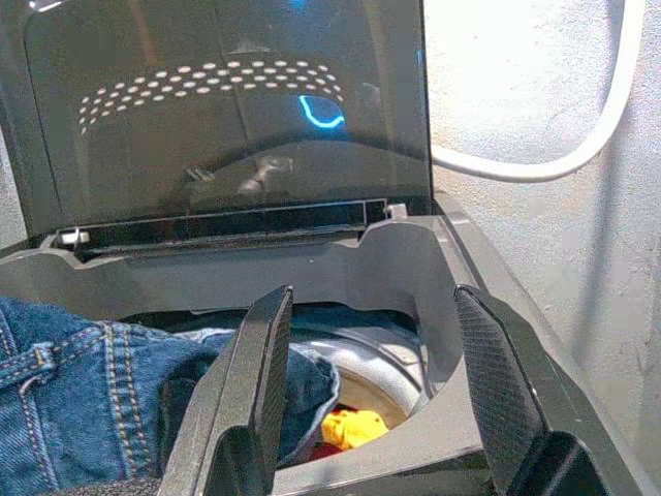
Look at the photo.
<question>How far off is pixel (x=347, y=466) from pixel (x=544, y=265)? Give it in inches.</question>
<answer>21.6 in.</answer>
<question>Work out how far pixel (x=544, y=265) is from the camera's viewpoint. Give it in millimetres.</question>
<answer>598 mm.</answer>
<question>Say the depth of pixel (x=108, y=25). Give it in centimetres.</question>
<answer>38.4 cm.</answer>
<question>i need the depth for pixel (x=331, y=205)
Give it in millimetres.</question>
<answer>402 mm.</answer>
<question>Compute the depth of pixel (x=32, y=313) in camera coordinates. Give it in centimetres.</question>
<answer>20.0 cm.</answer>
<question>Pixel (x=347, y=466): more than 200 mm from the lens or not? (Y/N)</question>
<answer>N.</answer>
